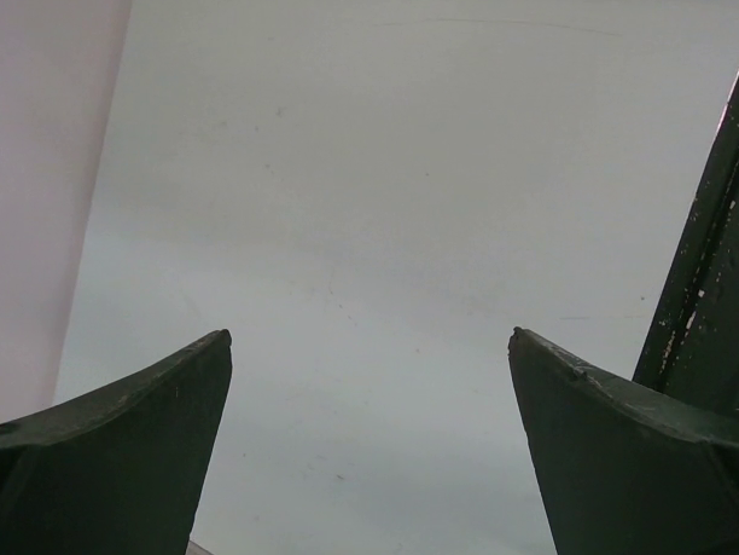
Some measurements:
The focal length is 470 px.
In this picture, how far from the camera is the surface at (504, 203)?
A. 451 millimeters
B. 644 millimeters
A
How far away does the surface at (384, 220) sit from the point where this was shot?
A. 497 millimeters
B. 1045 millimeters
A
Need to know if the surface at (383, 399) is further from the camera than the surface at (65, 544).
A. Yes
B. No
A
